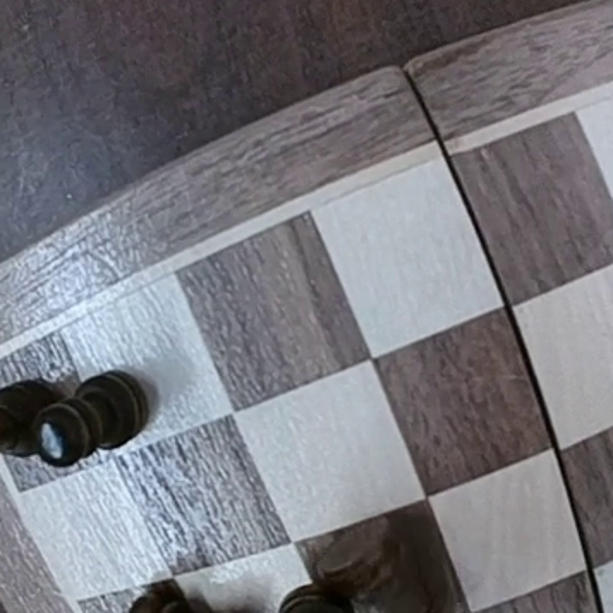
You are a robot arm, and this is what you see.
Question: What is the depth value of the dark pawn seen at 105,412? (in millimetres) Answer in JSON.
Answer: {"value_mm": 106}

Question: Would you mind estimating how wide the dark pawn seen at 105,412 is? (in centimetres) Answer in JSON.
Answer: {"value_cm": 1.2}

